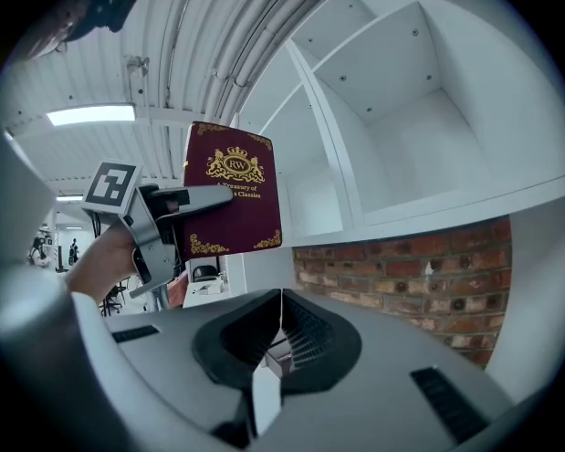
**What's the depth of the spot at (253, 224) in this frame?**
8 inches

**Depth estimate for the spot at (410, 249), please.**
12 inches

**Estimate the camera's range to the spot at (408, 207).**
4 inches

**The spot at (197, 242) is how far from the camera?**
6 inches

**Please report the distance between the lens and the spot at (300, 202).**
22 inches

